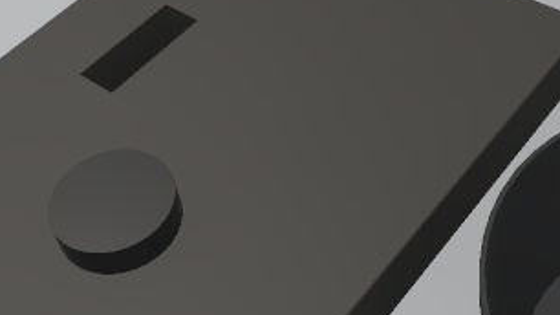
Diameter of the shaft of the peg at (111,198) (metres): 0.039 m
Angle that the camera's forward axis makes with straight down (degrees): 40°
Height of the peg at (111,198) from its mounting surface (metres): 0.011 m
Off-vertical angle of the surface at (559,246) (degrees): 23°
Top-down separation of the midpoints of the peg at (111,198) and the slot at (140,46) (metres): 0.079 m
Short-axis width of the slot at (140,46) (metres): 0.017 m
